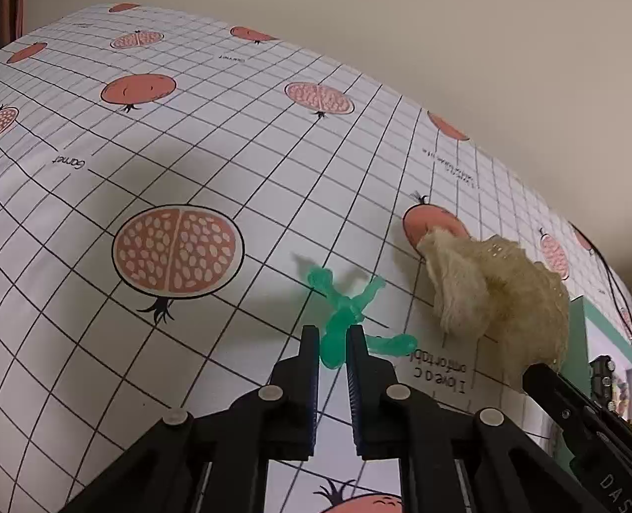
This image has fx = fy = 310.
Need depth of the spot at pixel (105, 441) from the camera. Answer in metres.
Roughly 0.090 m from the viewpoint.
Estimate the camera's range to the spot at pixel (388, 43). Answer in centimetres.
32.6 cm, roughly.
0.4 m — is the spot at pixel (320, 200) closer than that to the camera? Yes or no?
Yes.
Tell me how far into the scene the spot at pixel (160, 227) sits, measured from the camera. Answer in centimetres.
Roughly 15.3 cm from the viewpoint.
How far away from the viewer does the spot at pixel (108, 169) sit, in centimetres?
It's roughly 16.0 cm from the lens.
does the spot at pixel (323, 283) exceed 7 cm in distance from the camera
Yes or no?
Yes.
